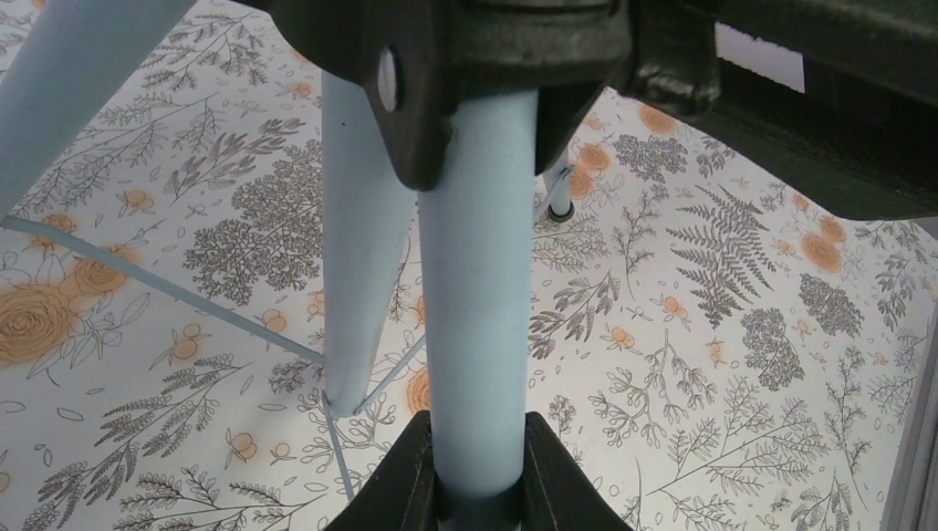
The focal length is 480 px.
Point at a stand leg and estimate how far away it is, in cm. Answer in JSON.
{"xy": [477, 207], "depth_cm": 5.7}
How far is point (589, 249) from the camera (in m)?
0.367
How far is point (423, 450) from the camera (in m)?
0.070
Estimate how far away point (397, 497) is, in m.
0.060
